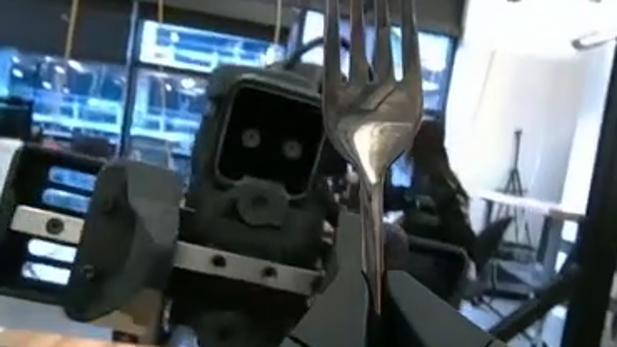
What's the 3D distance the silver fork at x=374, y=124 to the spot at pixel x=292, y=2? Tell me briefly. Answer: Straight line: 4.65 m.
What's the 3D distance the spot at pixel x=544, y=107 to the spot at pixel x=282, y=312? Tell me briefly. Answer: Straight line: 4.53 m.
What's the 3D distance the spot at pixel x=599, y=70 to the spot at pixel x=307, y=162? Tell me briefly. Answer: Straight line: 4.72 m.
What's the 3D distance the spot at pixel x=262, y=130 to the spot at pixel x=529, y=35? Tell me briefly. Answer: Straight line: 4.67 m.
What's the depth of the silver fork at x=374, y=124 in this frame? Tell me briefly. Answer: The camera is 0.11 m from the silver fork at x=374, y=124.
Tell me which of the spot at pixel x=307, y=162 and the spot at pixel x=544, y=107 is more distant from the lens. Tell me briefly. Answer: Probably the spot at pixel x=544, y=107.
